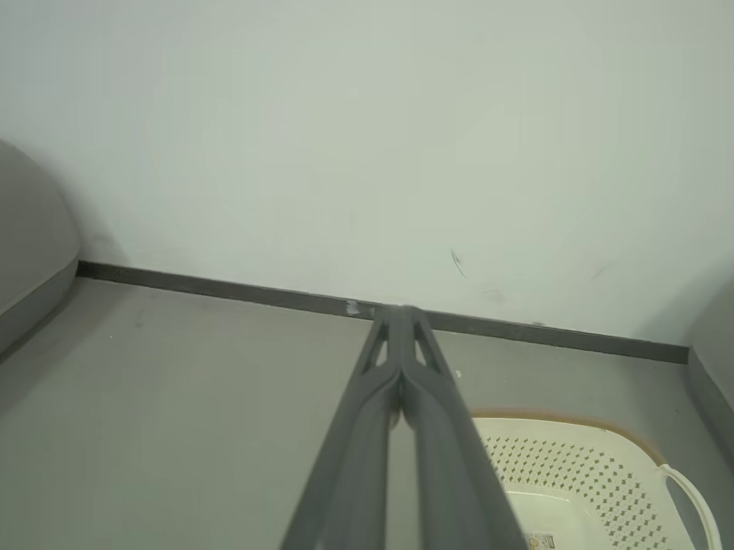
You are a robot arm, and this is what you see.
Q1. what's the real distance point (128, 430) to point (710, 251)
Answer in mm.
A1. About 947 mm.

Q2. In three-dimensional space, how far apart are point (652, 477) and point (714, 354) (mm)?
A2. About 282 mm.

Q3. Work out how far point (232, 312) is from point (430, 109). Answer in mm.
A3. About 539 mm.

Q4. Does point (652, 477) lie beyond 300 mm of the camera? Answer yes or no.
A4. Yes.

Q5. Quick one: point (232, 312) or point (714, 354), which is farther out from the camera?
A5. Point (232, 312).

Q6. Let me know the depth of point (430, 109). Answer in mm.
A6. About 532 mm.

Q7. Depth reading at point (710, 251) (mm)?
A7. About 552 mm.

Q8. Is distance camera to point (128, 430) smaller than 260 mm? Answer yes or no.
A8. No.

